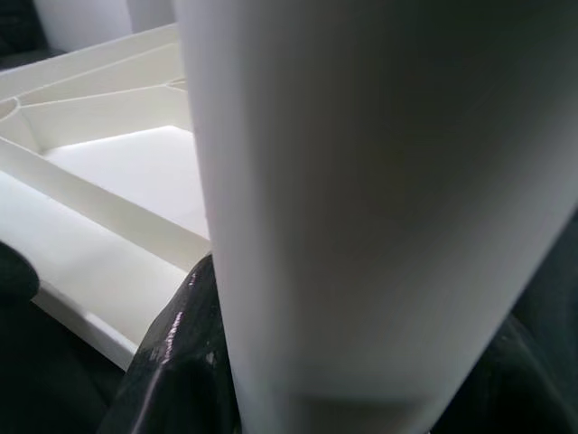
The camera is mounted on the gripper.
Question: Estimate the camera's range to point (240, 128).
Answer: The depth is 5cm.

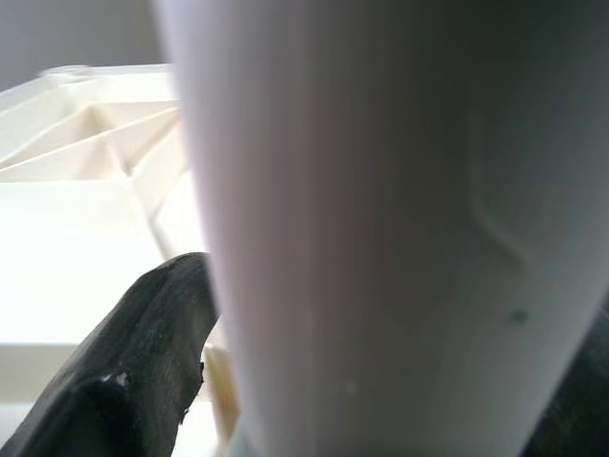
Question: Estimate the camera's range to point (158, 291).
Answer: The depth is 7cm.

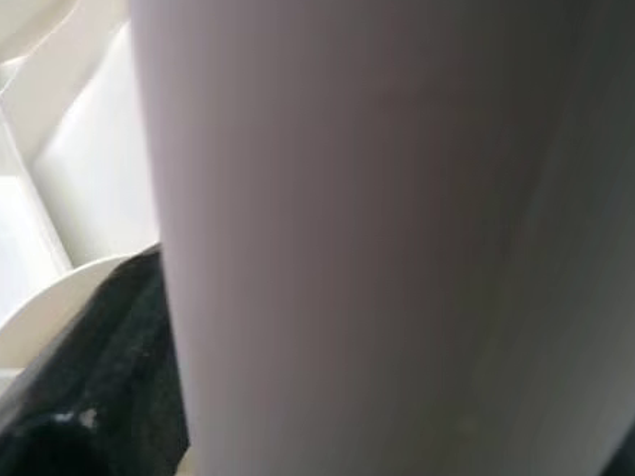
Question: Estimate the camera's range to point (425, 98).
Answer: The depth is 4cm.

